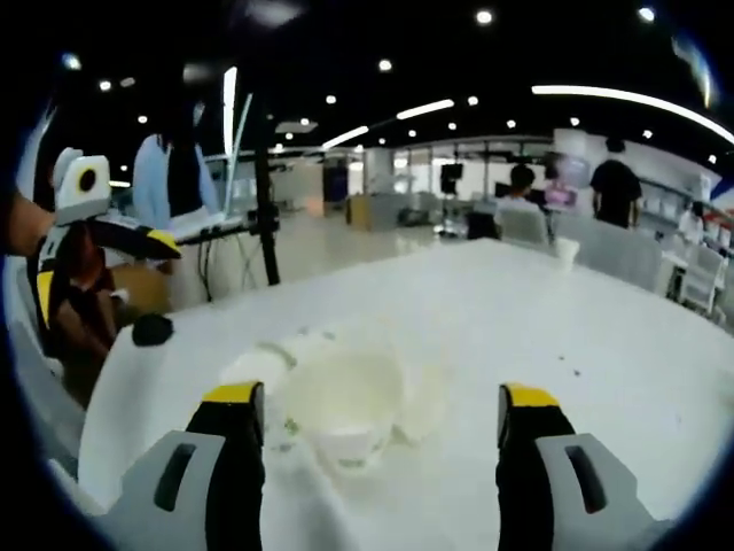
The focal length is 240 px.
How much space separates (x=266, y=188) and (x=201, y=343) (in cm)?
42.6

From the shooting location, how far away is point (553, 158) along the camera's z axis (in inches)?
86.37

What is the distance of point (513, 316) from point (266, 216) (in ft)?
2.02

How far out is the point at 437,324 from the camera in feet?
1.29

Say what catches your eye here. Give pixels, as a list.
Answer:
- cups [342,395]
- lone cup [562,250]
- black knob [149,331]

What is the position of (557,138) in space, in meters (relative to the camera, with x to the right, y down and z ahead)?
(4.017, -3.076, 3.502)

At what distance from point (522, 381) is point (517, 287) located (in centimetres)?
33.4

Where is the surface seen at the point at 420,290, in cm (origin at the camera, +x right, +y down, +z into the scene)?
(9.8, 2.7, 51.6)

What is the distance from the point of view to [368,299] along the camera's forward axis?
1.602 ft

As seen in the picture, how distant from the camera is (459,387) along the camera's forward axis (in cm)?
25.6

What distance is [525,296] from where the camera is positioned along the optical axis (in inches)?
18.67

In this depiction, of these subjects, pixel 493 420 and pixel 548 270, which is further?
pixel 548 270

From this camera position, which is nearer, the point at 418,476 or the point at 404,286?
the point at 418,476

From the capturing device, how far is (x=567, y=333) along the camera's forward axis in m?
0.33

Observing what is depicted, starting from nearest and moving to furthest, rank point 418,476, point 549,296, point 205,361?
point 418,476 → point 205,361 → point 549,296

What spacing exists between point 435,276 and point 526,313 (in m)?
0.26

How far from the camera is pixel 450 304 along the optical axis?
45.5 centimetres

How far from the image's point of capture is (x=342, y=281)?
0.57 m
